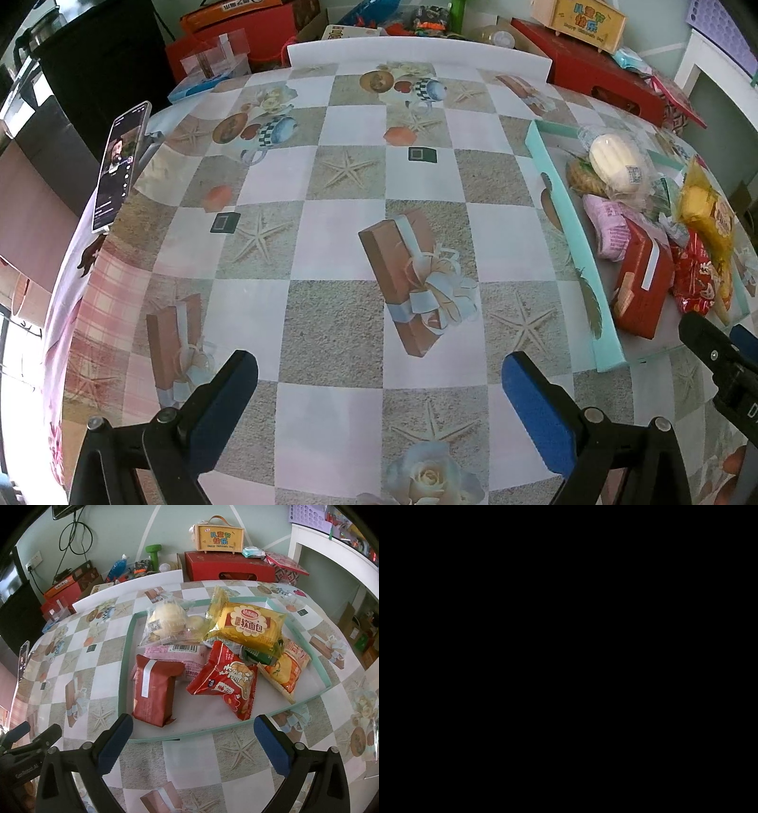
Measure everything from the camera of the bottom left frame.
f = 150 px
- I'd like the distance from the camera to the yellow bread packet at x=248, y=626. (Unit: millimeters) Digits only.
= 139
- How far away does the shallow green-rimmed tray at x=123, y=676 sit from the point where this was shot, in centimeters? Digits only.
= 18.8
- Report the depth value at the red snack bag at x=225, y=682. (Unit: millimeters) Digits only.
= 135
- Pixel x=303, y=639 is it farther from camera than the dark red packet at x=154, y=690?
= yes
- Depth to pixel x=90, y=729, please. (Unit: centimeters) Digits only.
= 16.8
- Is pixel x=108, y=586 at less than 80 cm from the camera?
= yes
